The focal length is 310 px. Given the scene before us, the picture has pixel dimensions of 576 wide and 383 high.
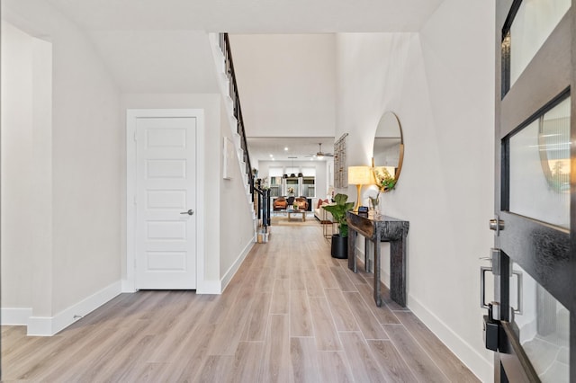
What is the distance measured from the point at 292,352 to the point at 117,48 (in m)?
3.17

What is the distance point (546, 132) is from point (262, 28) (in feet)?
8.00

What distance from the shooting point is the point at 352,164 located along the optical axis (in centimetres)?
555

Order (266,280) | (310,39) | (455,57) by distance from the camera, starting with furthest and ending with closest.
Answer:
(310,39)
(266,280)
(455,57)

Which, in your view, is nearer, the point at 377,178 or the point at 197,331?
the point at 197,331

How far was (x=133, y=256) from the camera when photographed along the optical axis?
11.6 ft

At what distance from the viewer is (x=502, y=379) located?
1.23 meters

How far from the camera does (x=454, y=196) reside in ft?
7.50

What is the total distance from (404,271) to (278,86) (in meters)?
5.96

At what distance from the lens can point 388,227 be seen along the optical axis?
3133 millimetres

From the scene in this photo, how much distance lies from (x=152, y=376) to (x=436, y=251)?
2238mm

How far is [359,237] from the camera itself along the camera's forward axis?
5.25m

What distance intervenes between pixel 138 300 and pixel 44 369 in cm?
122

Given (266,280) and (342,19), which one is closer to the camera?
(342,19)

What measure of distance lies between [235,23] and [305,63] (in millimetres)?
5525

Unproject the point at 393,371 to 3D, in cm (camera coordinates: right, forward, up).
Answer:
(68, 203, -116)

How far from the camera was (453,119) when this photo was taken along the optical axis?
229cm

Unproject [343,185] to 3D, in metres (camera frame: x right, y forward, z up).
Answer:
(1.13, 6.43, 0.12)

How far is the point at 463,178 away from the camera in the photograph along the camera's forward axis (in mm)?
2158

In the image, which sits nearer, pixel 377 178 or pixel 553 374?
pixel 553 374

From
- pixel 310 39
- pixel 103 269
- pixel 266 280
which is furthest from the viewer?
pixel 310 39

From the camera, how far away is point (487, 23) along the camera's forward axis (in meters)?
1.91

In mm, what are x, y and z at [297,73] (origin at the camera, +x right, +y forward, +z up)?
(234, 7809, 2935)
